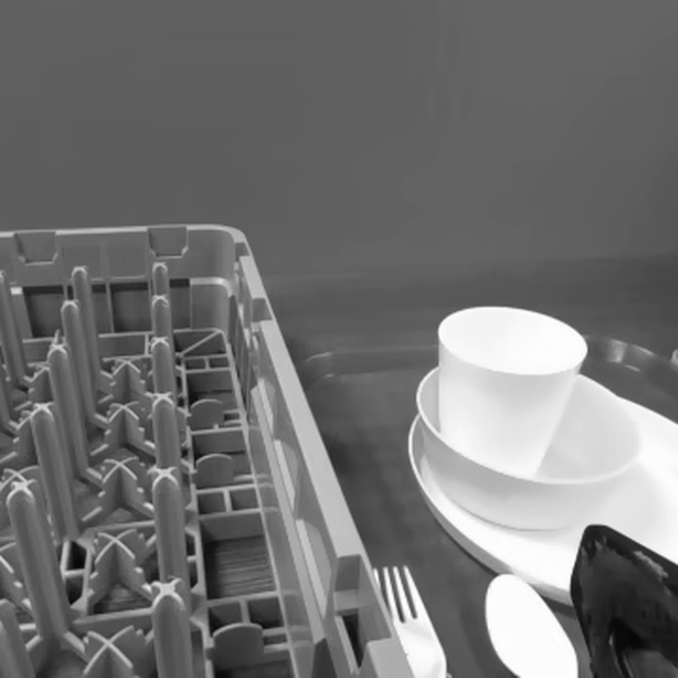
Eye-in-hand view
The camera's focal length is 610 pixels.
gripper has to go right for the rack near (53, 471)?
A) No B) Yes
A
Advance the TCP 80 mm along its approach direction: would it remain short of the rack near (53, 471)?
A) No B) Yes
B
